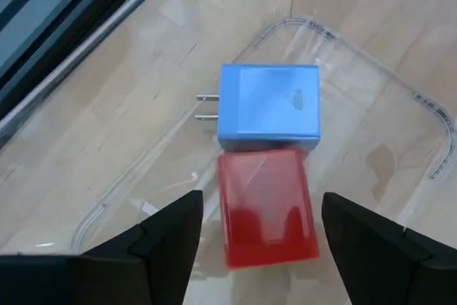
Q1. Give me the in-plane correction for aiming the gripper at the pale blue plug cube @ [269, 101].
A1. Right by 0.008 m, up by 0.032 m

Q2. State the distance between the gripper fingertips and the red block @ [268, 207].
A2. 0.028 m

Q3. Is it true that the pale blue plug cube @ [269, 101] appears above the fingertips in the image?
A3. Yes

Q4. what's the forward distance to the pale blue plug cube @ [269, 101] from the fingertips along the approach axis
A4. 0.056 m

